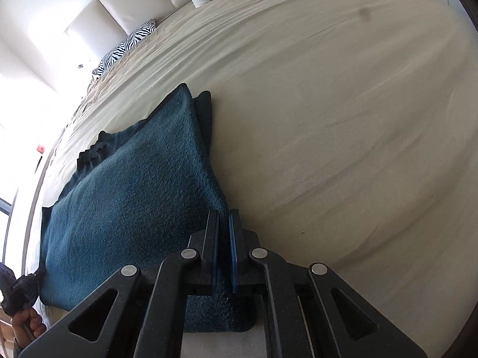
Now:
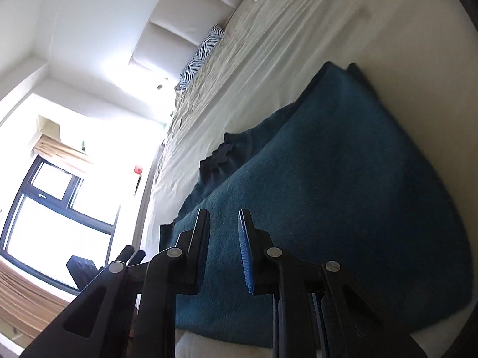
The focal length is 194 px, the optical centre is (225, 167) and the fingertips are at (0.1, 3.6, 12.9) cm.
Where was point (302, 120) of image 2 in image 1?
[147, 132]
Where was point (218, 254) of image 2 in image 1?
[73, 234]
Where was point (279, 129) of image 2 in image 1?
[131, 136]
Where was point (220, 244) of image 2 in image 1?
[75, 226]
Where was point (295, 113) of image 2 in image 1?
[146, 124]
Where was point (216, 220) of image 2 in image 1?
[76, 205]
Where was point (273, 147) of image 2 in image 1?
[121, 151]
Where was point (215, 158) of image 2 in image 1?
[91, 152]
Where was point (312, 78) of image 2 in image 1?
[165, 97]
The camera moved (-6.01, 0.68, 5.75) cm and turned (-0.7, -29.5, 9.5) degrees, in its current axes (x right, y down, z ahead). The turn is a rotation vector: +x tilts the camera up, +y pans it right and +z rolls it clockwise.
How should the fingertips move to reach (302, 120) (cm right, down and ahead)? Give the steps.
Match in image 1: (147, 132)
Lens distortion: too large to triangulate
Depth by eye ~ 21.5 cm
Right of the camera ~ 9.2 cm
Down from the camera ~ -5.7 cm
From the fingertips = (right, down, depth) - fingertips = (9.2, -5.7, 21.5) - (0.1, 3.6, 12.9) = (9.1, -9.3, 8.6) cm
Between the fingers? no
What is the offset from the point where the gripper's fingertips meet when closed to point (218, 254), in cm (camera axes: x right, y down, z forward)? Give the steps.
Match in image 1: (73, 234)
Lens distortion: too large to triangulate
Depth by eye ~ 25.3 cm
Right of the camera ~ -0.9 cm
Down from the camera ~ 12.2 cm
From the fingertips = (right, down, depth) - fingertips = (-0.9, 12.2, 25.3) - (0.1, 3.6, 12.9) = (-1.0, 8.6, 12.4) cm
Between the fingers? no
